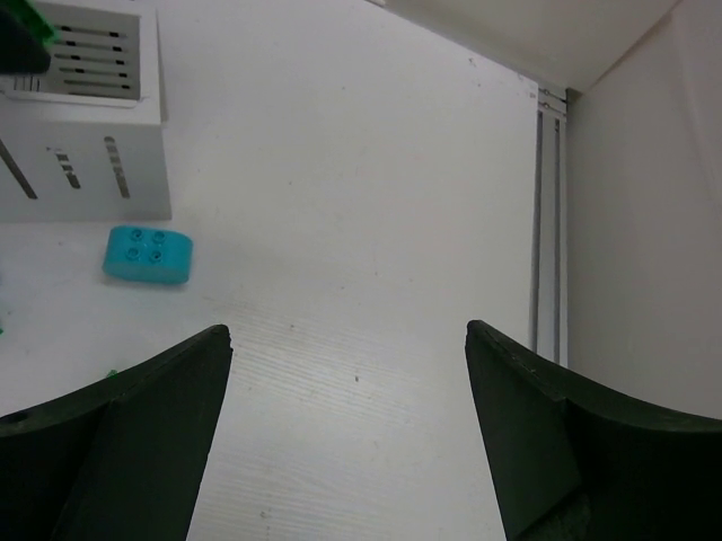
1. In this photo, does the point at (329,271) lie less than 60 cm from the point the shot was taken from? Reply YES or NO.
YES.
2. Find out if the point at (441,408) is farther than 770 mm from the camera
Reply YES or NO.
NO.
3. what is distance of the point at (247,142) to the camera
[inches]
17.6
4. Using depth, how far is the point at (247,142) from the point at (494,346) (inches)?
15.5
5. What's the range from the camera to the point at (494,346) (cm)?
11.7
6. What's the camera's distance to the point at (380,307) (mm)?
427
